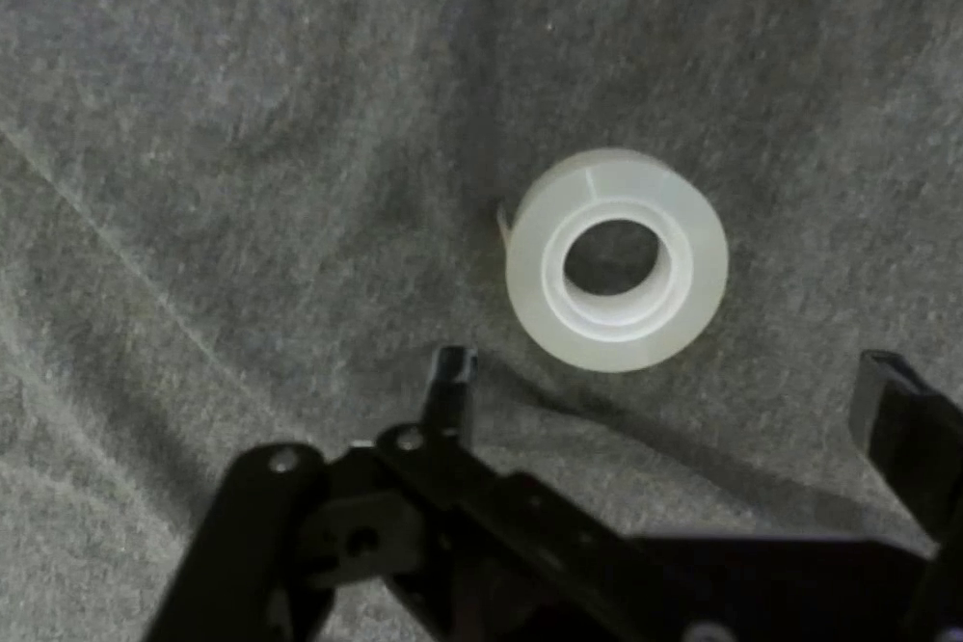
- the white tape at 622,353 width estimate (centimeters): 5.6
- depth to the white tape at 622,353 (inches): 7.3
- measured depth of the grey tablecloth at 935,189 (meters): 0.182
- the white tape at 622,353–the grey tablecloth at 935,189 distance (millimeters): 91
